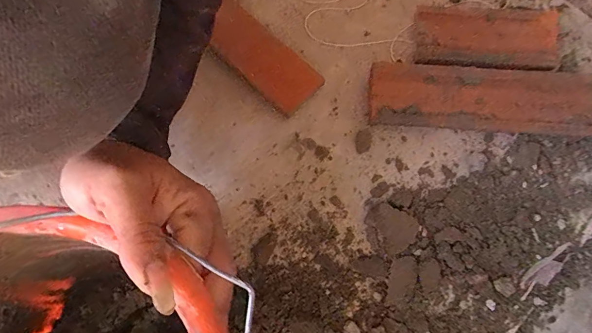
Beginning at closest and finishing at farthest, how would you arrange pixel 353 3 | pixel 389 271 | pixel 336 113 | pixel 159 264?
pixel 159 264 → pixel 389 271 → pixel 336 113 → pixel 353 3

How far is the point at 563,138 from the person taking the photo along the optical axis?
408 mm

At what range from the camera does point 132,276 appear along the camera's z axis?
7.21 inches

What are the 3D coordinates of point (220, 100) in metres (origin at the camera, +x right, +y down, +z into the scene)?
(-0.084, -0.073, 0.413)

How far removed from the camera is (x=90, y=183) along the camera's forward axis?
7.43 inches

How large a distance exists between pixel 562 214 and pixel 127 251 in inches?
16.10

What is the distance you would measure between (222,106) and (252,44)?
3.19 inches

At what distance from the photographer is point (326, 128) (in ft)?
1.367

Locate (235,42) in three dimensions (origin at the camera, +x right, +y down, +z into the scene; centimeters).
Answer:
(-6.9, -14.1, 42.1)

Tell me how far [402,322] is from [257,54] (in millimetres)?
315

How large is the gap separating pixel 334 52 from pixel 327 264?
0.795ft

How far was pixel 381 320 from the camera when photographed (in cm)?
36.2

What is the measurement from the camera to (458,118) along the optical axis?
40.7 cm

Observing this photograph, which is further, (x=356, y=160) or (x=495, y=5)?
(x=495, y=5)

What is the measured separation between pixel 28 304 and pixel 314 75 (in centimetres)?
34.8

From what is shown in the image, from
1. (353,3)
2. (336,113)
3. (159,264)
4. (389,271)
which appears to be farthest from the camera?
(353,3)

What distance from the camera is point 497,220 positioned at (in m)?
0.383

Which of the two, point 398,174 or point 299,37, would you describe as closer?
point 398,174

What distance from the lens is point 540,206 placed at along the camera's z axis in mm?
393

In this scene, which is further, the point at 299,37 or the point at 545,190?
the point at 299,37

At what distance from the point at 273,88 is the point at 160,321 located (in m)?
0.258

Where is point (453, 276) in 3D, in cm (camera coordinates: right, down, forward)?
(15.2, 10.7, 37.4)

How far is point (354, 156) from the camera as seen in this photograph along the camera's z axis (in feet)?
1.344
